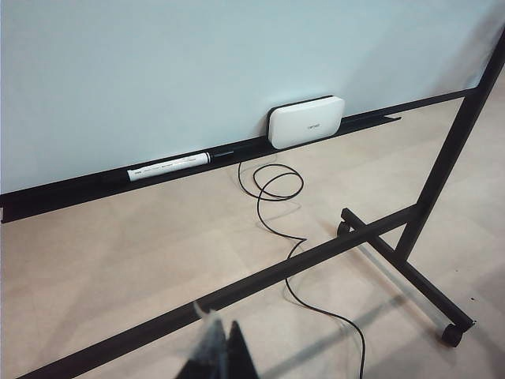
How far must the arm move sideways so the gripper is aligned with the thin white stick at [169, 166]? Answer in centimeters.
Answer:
11.2 cm to the left
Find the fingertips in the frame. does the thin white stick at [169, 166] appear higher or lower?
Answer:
higher
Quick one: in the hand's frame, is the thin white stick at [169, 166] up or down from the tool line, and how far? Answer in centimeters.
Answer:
11.9 cm down
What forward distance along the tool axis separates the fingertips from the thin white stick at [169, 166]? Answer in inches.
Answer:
approx. 14.1 in
